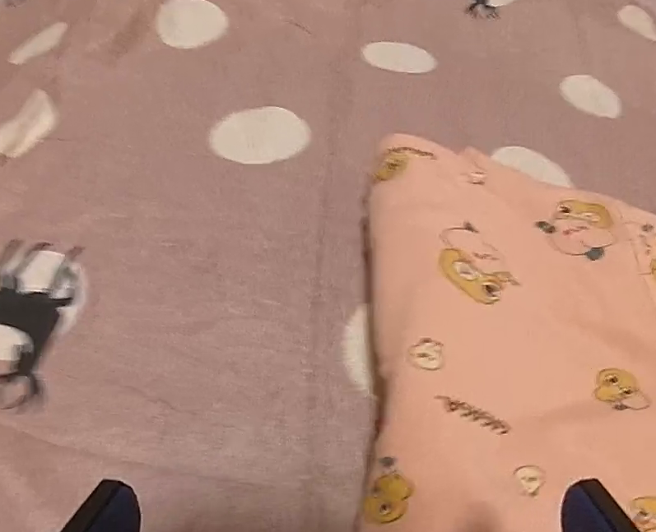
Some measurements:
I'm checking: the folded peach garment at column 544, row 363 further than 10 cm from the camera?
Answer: yes
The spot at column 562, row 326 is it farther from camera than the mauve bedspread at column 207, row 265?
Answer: no
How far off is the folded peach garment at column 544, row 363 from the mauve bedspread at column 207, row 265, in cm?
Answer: That's roughly 17 cm.
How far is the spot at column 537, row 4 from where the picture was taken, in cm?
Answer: It's 50 cm away.
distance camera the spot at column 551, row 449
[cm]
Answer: That's 18 cm.
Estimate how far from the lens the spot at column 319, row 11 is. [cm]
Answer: Approximately 48 cm.
